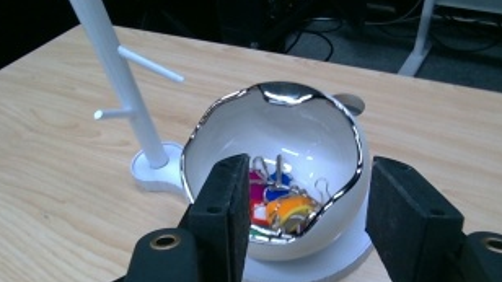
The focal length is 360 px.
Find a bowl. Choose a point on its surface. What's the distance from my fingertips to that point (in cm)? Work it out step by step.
Where the fingertips would meet: pixel (309, 193), depth ≈ 11.2 cm
Bowl: pixel (281, 123), depth ≈ 30.3 cm
Forward = object depth - fingertip depth = 30.3 - 11.2 = 19.1 cm
Right of the fingertips ≈ -0.9 cm
Down from the fingertips ≈ -4.9 cm
Total distance = √(forward² + right² + down²) = √(19.1² + (-0.9)² + (-4.9)²) = 19.7 cm
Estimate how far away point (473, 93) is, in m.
0.413
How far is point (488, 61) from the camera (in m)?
1.549
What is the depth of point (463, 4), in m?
1.389
